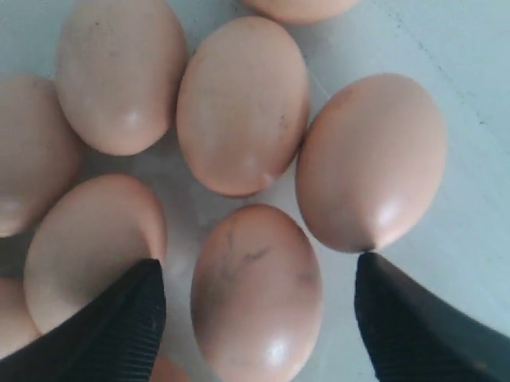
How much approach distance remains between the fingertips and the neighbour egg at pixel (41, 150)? 0.7 inches
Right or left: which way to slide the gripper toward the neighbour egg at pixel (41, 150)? left
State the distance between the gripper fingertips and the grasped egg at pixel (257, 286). 0.5 inches
